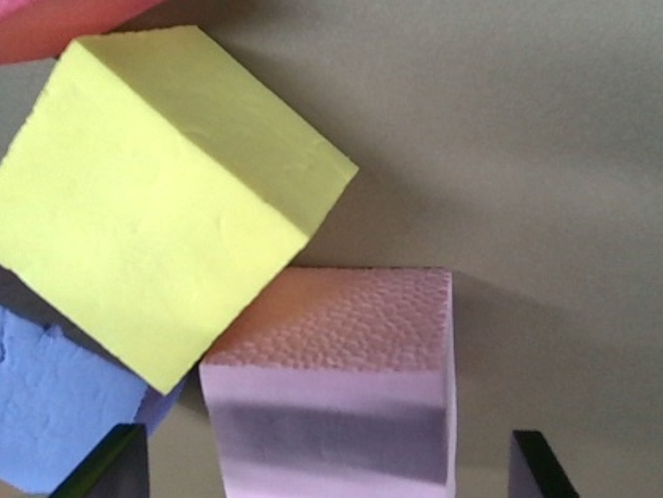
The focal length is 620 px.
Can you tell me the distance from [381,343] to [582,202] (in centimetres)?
7.4

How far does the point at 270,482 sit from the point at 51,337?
6.7 cm

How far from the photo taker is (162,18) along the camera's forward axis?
0.593ft

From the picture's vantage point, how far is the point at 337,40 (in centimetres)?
17.2

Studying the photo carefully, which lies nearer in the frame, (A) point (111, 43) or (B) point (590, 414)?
(A) point (111, 43)

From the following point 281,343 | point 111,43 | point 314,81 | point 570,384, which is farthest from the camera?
point 570,384

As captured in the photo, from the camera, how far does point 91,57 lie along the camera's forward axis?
0.417 feet

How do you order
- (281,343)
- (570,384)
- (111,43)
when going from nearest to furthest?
(111,43), (281,343), (570,384)

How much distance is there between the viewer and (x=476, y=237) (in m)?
0.186

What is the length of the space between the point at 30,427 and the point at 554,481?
13.7 cm

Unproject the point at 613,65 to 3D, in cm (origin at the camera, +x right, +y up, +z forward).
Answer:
(7.6, 4.9, 15.9)

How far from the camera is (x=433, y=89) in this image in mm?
172

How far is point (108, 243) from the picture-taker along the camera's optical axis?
0.142 meters

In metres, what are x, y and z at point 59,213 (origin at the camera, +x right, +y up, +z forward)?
(-0.061, 0.008, 0.142)

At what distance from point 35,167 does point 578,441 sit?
18.5cm

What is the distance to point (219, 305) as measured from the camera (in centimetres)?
14.3

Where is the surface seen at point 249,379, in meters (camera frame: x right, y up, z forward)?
(-0.019, -0.031, 0.150)

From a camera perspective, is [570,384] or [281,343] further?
[570,384]

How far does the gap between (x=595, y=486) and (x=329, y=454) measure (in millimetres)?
115

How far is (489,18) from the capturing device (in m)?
0.161

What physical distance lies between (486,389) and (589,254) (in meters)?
0.058

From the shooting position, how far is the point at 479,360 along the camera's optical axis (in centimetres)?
20.3

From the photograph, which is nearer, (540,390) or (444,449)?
(444,449)
